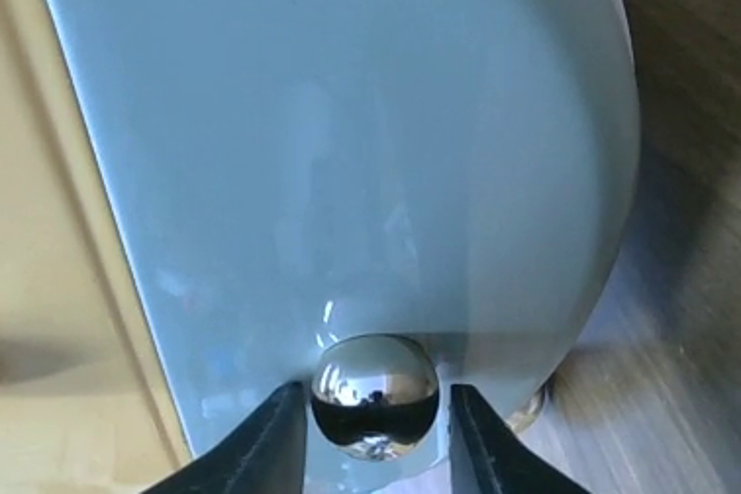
Quick one: fingertip distance to the chrome knob at column 377, row 393? A rough figure will do. Tell me briefly.
Estimated at 2 cm.
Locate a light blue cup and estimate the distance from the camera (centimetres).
There isn't a light blue cup in this view.
